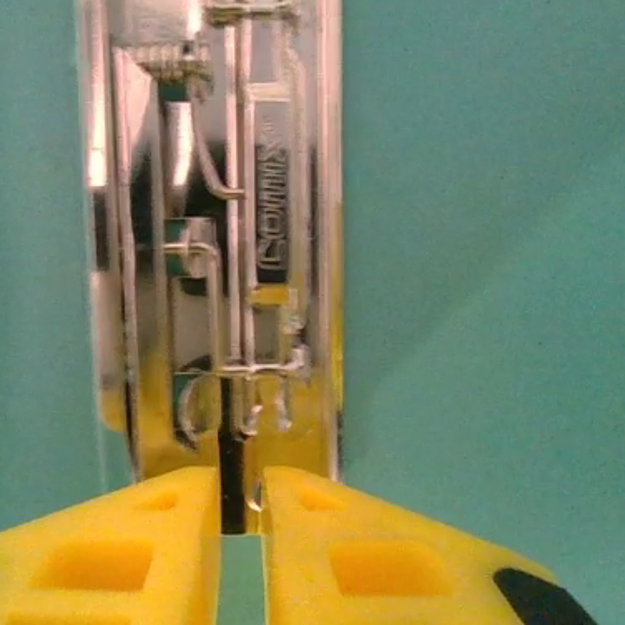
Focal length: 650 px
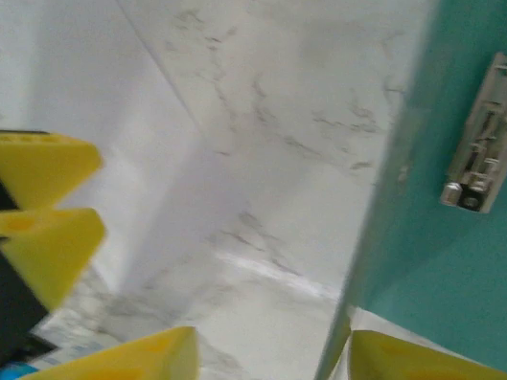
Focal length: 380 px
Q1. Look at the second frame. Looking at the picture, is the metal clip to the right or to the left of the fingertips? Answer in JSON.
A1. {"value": "right"}

